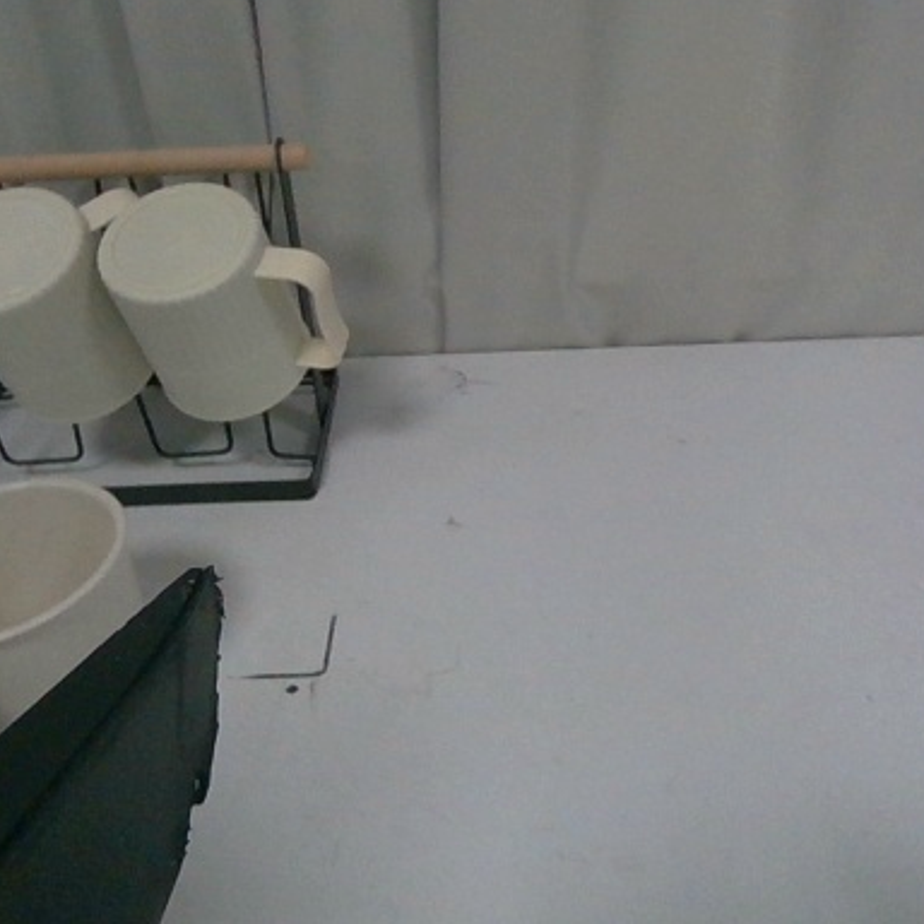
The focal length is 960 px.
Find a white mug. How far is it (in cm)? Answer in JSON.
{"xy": [3, 585], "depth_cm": 40.3}
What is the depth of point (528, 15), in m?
0.496
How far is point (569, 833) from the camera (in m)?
0.351
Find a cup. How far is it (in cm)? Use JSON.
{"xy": [200, 287], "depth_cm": 41.6}
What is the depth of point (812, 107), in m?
0.545
